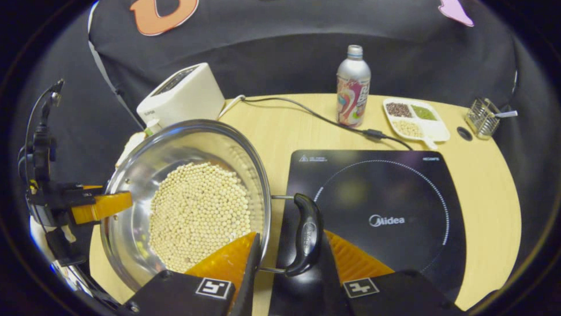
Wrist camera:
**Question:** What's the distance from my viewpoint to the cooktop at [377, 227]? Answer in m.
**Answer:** Looks like 0.198 m.

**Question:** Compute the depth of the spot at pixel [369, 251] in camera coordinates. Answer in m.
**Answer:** I'd estimate 0.182 m.

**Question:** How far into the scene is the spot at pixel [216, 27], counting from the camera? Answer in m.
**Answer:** It's 0.411 m away.

